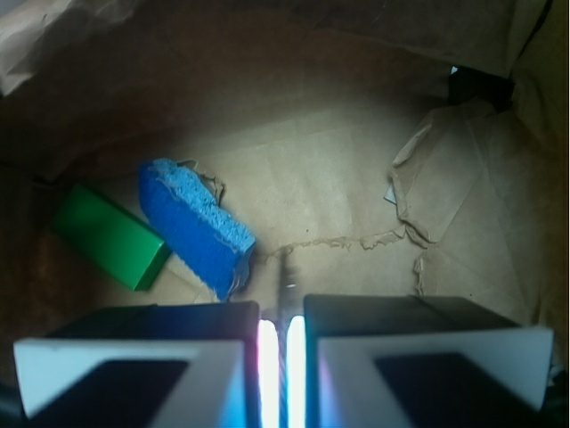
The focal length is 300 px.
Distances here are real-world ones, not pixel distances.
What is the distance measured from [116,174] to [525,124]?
0.209m

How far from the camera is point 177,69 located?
134mm

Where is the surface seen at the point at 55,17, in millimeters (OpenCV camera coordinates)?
(-58, -54, 71)

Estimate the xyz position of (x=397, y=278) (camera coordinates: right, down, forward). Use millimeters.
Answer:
(67, 32, 154)

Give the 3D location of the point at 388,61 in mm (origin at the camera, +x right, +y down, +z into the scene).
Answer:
(63, -83, 151)

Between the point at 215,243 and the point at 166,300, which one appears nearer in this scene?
the point at 215,243

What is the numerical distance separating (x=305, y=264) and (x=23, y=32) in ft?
0.472

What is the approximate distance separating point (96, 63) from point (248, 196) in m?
0.092

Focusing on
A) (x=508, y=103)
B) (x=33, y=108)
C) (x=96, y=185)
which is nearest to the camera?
(x=33, y=108)

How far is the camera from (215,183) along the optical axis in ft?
0.537

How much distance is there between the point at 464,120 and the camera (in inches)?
6.14

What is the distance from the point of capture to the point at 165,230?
0.455 ft

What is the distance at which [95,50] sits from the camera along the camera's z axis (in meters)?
0.102

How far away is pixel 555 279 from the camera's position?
13.5 centimetres

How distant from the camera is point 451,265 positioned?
0.498 feet

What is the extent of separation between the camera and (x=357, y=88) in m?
0.161

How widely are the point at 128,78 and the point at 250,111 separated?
0.062m

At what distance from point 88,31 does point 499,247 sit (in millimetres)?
201

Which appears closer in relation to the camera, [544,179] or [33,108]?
[33,108]

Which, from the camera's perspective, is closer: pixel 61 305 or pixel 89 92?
pixel 89 92

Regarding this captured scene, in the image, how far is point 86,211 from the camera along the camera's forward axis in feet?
0.486

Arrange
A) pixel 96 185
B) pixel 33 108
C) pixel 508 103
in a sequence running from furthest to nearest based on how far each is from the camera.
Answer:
pixel 96 185
pixel 508 103
pixel 33 108

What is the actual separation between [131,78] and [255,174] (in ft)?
0.249
